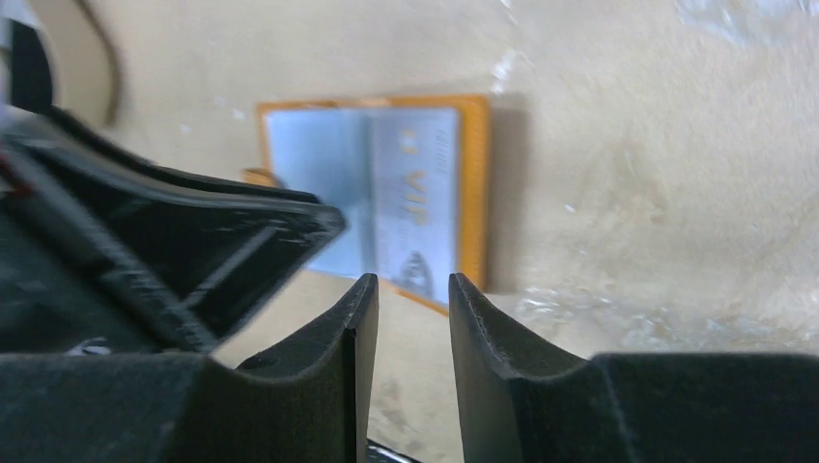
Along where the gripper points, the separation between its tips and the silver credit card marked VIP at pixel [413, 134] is 0.079 m.
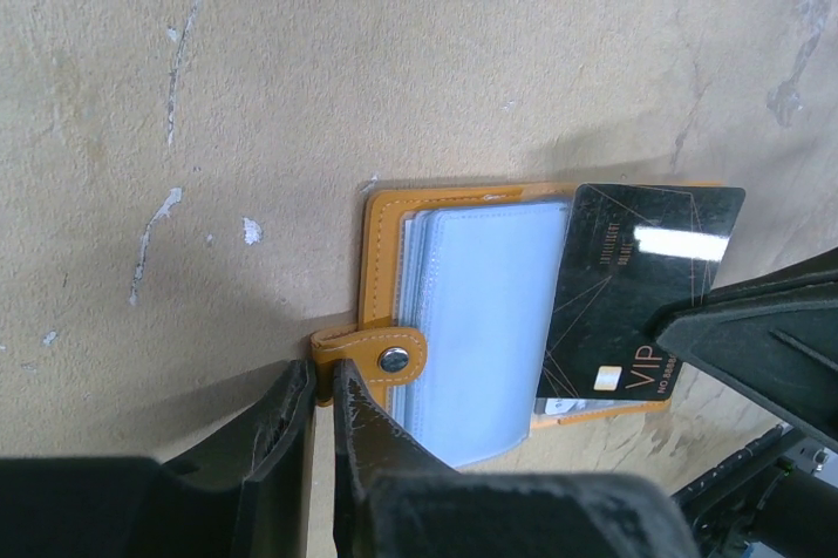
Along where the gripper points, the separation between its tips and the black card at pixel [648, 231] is 0.049 m.
